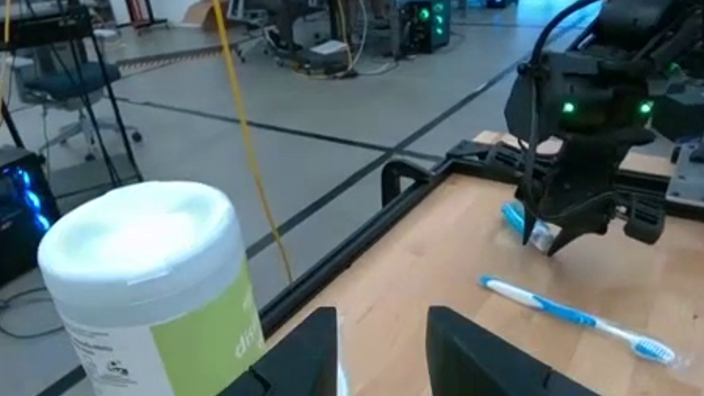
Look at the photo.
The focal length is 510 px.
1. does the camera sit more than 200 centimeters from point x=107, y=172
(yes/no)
Yes.
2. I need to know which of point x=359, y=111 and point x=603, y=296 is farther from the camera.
Point x=359, y=111.
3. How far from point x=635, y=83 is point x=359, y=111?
325.9 centimeters.
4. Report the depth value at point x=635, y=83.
43.1 centimeters.
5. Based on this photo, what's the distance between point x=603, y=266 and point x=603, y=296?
5.2 centimeters.
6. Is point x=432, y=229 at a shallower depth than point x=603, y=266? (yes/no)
No.
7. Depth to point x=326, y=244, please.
217.9 centimeters.
